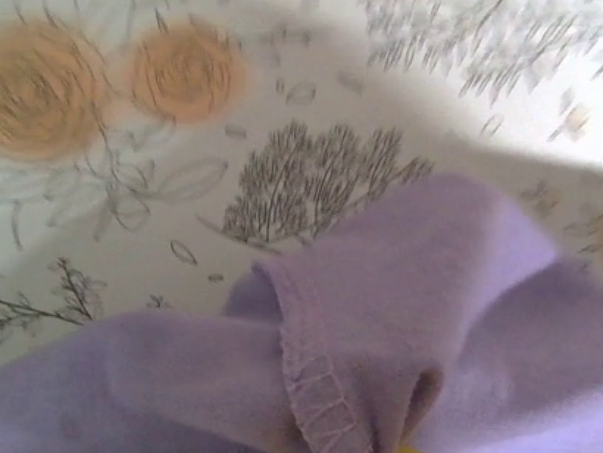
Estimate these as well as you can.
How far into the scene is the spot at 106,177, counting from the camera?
0.164m.
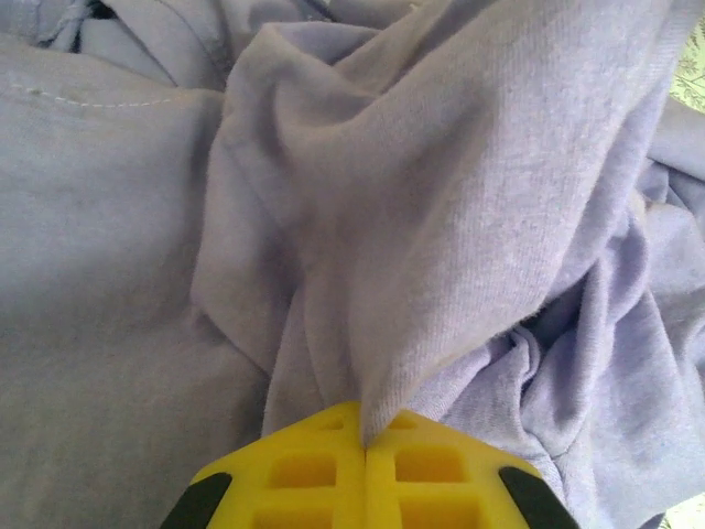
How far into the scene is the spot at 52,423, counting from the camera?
0.105m.
